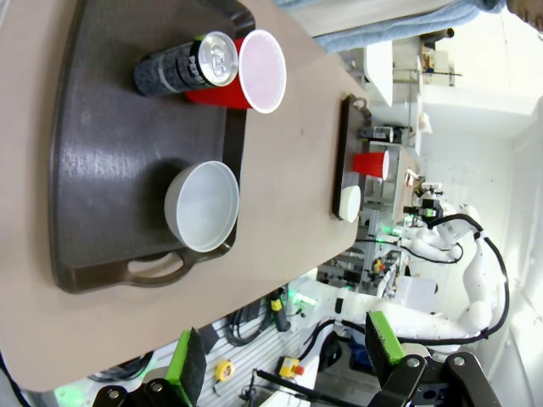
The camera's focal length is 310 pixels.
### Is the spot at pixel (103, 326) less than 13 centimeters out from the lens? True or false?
false

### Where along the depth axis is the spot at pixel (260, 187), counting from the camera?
56.7 centimeters

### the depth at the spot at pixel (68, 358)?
26.4 centimeters

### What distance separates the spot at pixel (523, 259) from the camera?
300.1 centimeters

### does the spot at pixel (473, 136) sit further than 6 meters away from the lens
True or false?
false

